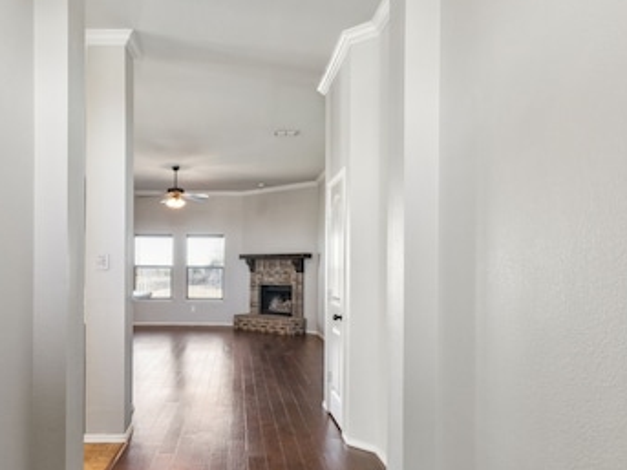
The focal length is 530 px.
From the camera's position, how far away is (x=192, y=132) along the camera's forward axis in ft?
20.7

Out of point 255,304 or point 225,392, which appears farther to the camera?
point 255,304

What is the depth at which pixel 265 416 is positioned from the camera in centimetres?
429

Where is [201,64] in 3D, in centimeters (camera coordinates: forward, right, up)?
(429, -92, 136)

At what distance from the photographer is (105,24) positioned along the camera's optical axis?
137 inches

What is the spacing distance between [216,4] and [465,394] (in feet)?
8.72

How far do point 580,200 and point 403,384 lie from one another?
1.27 meters

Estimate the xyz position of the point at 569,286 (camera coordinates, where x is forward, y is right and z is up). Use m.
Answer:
(1.61, 0.71, -0.15)

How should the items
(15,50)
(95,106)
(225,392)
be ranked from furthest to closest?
1. (225,392)
2. (95,106)
3. (15,50)

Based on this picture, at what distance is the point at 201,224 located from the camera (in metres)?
11.1

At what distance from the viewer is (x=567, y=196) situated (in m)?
1.64

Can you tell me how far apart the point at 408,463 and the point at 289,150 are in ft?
18.1

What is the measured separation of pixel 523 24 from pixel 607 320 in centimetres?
102

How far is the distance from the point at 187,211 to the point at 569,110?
1000 centimetres

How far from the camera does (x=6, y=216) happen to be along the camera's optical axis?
1.98 metres

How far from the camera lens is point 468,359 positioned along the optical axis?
2.20 metres

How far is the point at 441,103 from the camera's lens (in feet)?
8.54

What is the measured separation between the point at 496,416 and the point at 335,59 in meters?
3.05

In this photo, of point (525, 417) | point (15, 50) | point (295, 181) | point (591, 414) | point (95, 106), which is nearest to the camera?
point (591, 414)

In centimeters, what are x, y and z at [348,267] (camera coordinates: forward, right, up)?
(383, 23, -24)

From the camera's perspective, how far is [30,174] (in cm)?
222

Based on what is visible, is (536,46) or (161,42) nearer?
(536,46)

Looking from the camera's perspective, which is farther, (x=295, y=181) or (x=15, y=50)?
(x=295, y=181)
